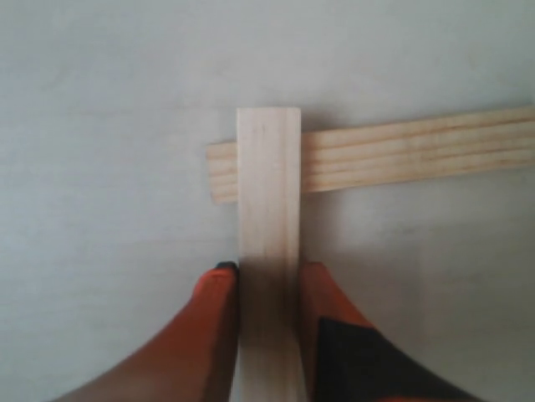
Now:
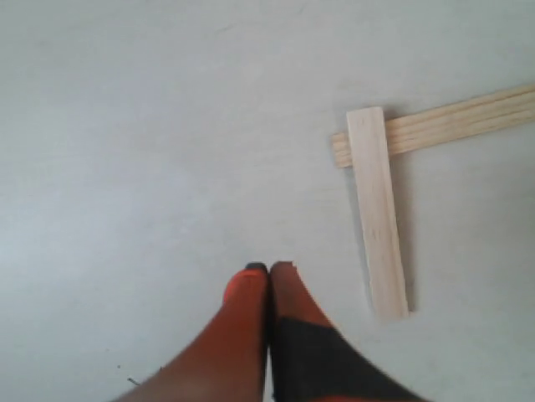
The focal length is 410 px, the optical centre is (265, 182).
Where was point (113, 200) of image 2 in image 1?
out of view
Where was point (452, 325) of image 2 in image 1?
out of view
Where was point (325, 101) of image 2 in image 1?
[204, 81]
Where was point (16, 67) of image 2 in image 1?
out of view
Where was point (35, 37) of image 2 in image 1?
out of view
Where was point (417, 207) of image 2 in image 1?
hidden
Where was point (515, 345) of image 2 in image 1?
out of view
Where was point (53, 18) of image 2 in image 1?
out of view
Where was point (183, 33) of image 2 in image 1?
out of view
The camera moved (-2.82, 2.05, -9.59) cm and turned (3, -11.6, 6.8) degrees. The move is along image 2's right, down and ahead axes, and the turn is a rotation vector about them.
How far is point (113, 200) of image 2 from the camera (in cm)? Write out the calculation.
In image 1: out of view, so can't triangulate
Depth by eye ≈ 23.6 cm
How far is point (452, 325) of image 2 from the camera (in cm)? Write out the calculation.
In image 1: out of view, so can't triangulate
Depth by eye ≈ 21.4 cm
